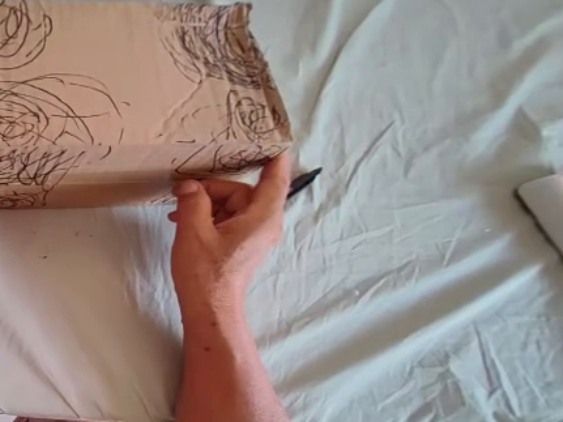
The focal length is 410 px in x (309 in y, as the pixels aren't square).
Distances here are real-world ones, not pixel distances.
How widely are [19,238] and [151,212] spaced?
0.123 metres

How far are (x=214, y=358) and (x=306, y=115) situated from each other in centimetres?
33.7

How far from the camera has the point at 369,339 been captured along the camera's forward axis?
44.9 cm

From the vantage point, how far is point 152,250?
377 mm

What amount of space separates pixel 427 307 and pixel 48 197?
1.170 ft

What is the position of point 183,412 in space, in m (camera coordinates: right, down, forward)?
(-0.045, 0.193, 0.311)

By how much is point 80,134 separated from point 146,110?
0.165ft

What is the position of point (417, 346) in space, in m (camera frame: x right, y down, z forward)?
(0.114, 0.157, 0.477)

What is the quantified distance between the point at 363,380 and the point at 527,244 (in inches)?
9.40

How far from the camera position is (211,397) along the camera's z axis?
0.303 metres

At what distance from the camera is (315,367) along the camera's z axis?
40.9 cm

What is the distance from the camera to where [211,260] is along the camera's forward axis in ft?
1.010

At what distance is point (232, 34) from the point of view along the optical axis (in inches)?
14.60

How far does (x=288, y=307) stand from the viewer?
0.423 metres

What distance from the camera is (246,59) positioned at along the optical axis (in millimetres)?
366

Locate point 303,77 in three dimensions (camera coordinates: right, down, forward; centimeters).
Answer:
(1.1, -16.8, 55.5)

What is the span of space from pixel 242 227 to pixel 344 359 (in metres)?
0.204

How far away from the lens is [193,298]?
1.017ft
